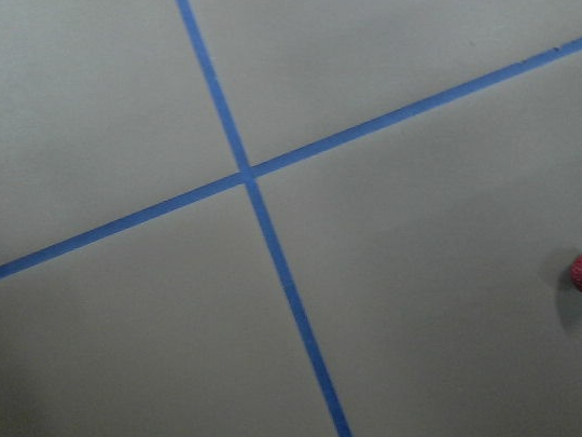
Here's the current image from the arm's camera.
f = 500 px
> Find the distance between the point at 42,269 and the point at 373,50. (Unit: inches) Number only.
12.5
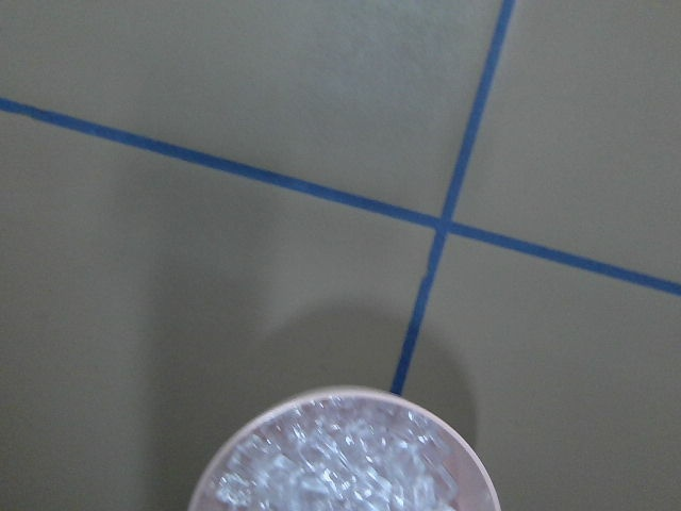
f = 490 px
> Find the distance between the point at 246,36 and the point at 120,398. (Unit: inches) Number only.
11.7
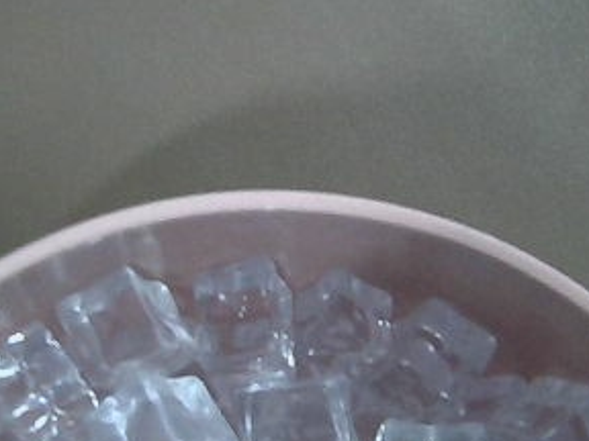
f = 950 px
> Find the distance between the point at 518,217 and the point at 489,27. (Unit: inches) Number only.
2.2
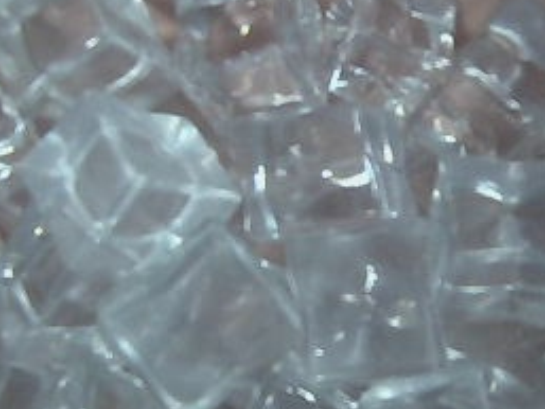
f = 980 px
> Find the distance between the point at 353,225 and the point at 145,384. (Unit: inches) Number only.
1.6
